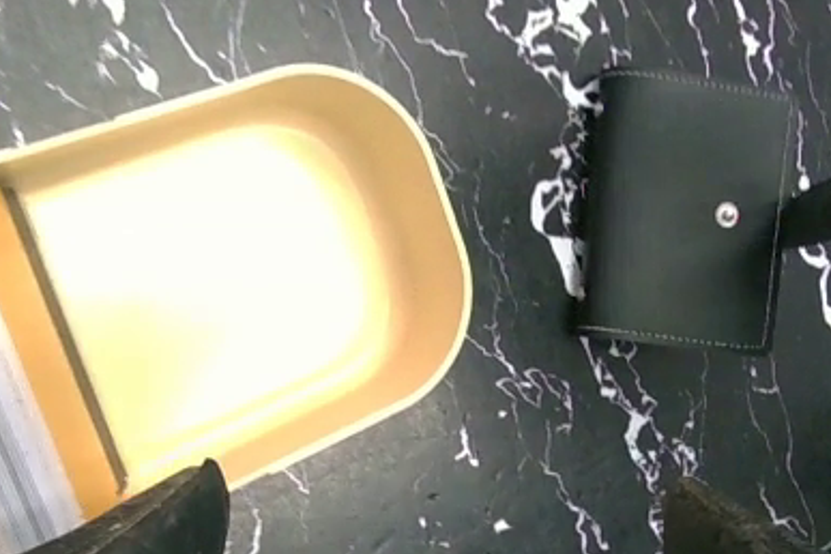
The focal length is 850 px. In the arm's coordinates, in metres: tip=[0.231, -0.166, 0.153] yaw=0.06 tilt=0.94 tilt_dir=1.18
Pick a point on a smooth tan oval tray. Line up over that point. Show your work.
Smooth tan oval tray: pixel (254, 254)
Going straight down, the gripper lands at: (228, 417)
Offset right in the image ≈ 0.008 m
Offset up in the image ≈ 0.051 m
Image right, in the arm's axes = (cos(yaw), sin(yaw)) = (cos(0.06), sin(0.06)) = (0.998, 0.060)
Image up, in the arm's axes = (-sin(yaw), cos(yaw)) = (-0.060, 0.998)
Move = offset right · image right + offset up · image up = 0.008 · (0.998, 0.060) + 0.051 · (-0.060, 0.998) = (0.005, 0.051) m
New position = tip + move = (0.231, -0.166) + (0.005, 0.051) = (0.236, -0.115) m
Distance to move = √(0.005² + 0.051²) = 0.051 m
Lined up before moving (within 0.02 m)? 0.051 ≥ 0.02, so no
